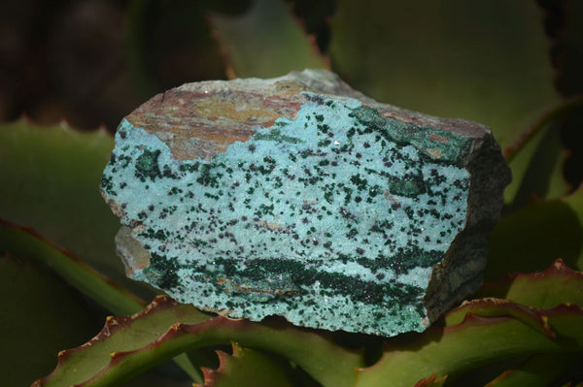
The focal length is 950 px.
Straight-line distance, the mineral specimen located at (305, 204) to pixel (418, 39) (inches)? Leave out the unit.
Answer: 4.3
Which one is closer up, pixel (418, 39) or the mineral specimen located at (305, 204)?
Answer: mineral specimen located at (305, 204)
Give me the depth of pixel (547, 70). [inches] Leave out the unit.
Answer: 12.9
